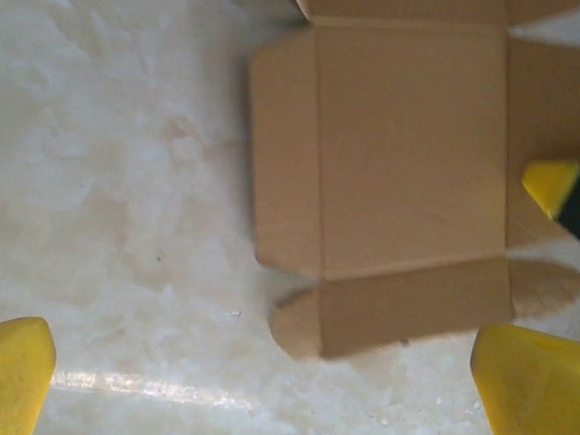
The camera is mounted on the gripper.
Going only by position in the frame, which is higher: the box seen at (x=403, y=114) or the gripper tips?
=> The box seen at (x=403, y=114).
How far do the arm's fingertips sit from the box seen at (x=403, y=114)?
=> 205 mm.
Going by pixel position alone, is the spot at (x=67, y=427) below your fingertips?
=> Yes.
